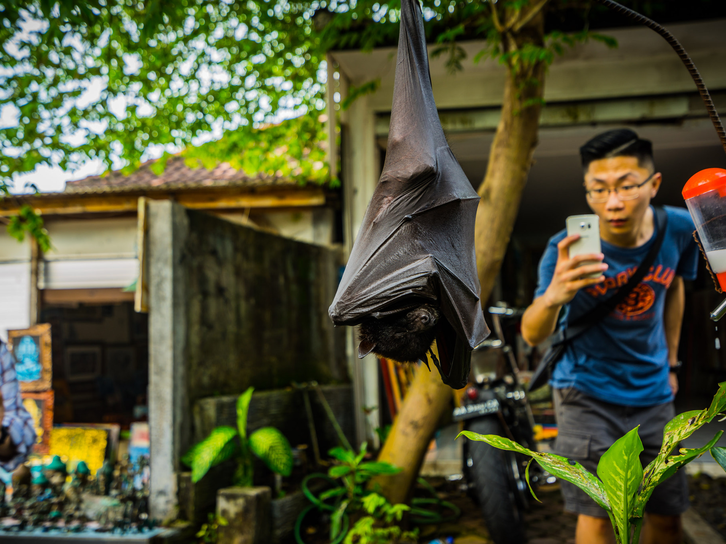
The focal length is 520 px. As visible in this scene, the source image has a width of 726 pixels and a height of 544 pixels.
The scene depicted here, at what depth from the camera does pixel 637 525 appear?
3.52 feet

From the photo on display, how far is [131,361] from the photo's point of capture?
31.7 feet

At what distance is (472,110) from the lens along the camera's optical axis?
5.40 meters

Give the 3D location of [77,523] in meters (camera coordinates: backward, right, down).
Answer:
(-3.55, -1.97, 1.73)

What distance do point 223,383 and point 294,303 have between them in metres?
1.59

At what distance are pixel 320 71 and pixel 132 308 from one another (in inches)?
225

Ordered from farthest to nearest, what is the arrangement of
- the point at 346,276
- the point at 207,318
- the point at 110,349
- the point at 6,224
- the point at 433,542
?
the point at 110,349
the point at 6,224
the point at 207,318
the point at 433,542
the point at 346,276

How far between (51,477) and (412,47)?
188 inches

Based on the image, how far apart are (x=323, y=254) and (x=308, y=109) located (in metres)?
1.97

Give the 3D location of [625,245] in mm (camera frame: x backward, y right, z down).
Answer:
(-2273, 1114, -112)

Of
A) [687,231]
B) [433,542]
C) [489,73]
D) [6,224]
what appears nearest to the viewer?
[687,231]

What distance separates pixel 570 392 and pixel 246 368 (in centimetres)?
298

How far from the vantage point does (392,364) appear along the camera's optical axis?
18.7 ft

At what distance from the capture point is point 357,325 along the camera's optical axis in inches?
42.4

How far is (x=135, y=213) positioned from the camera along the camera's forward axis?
23.5 feet

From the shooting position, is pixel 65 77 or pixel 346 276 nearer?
pixel 346 276

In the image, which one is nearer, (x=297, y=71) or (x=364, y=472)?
(x=364, y=472)

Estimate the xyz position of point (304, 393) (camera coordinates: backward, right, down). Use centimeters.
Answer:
(-497, -56, 116)

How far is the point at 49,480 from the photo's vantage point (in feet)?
14.2

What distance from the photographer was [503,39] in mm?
3243

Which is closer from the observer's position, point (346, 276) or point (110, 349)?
point (346, 276)

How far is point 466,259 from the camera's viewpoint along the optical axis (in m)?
1.19

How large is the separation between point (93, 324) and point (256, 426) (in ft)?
21.0
